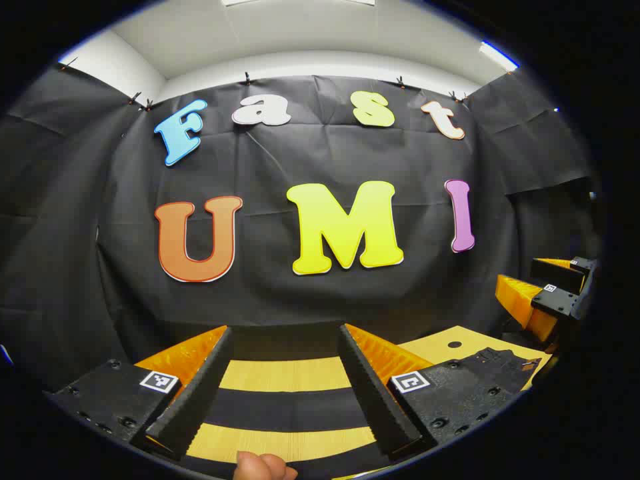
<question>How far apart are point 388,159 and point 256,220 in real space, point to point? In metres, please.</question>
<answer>0.50</answer>
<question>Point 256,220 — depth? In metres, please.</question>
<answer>0.58</answer>
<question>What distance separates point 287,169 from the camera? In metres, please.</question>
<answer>0.61</answer>
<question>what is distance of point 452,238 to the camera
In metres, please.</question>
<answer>0.65</answer>
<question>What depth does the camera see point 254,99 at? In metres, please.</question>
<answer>0.64</answer>
